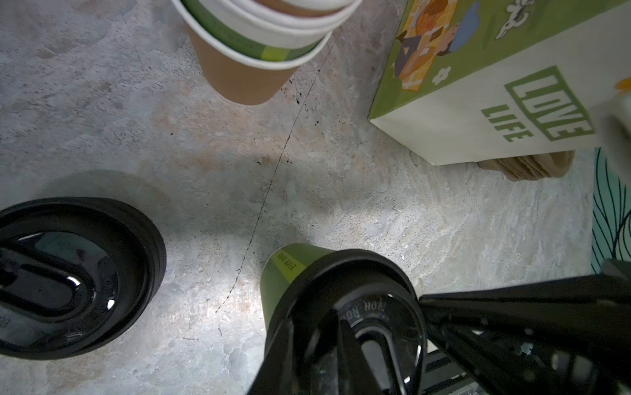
Input: I'd like to know which is nearer the camera: the spot at (391,87) or the spot at (61,66). Use a full sentence.
Output: Out of the spot at (391,87) and the spot at (61,66), closest to the camera is the spot at (61,66).
Input: I'd like to know which is nearer the camera: the spot at (105,374) or the spot at (211,44). Use a full sentence.
Output: Out of the spot at (105,374) and the spot at (211,44), closest to the camera is the spot at (211,44).
Input: I'd like to know which is nearer the camera: the spot at (475,65) or the spot at (315,242). Use a full sentence.
Output: Out of the spot at (475,65) and the spot at (315,242), closest to the camera is the spot at (475,65).
